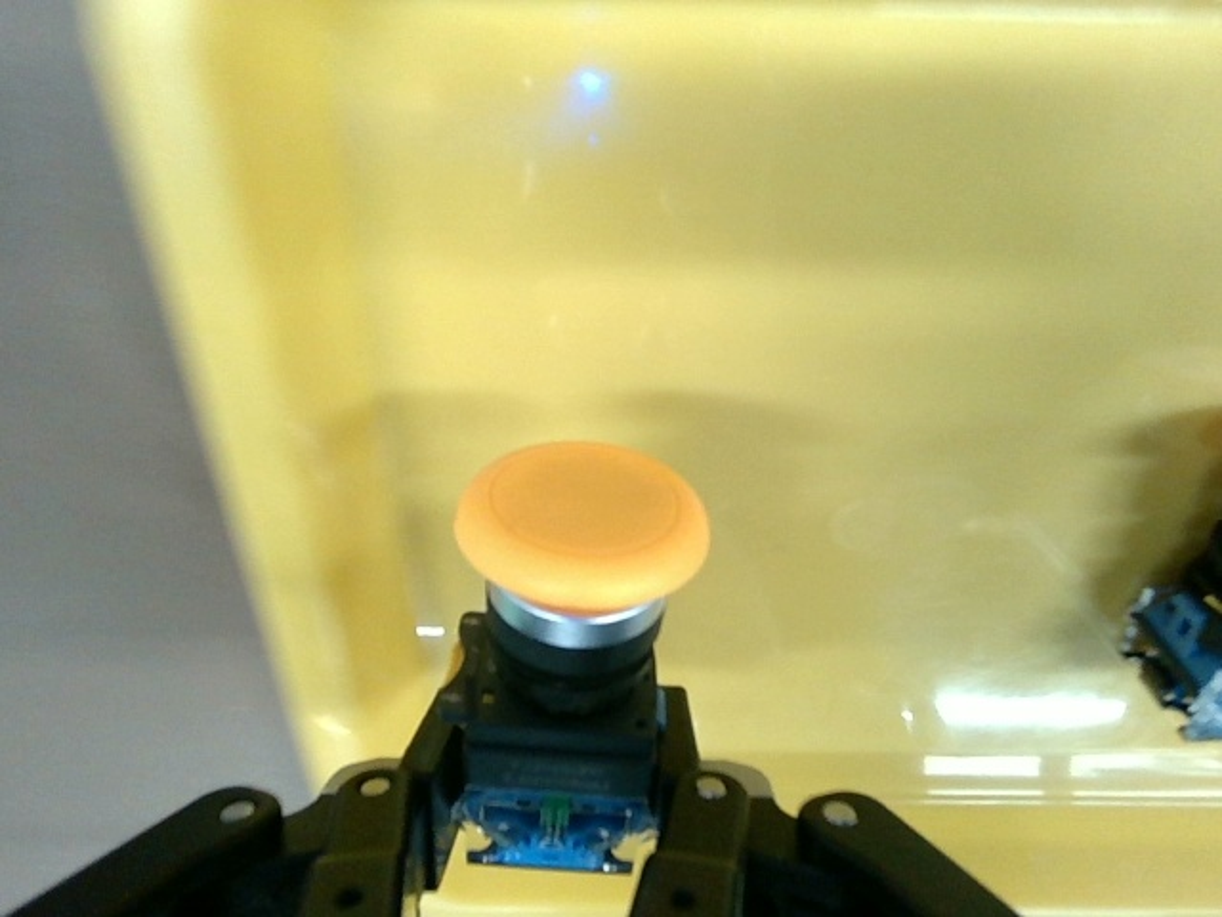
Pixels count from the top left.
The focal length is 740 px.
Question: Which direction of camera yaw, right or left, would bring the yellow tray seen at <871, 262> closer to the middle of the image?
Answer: Right

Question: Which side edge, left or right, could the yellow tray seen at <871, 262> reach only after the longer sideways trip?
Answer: Left

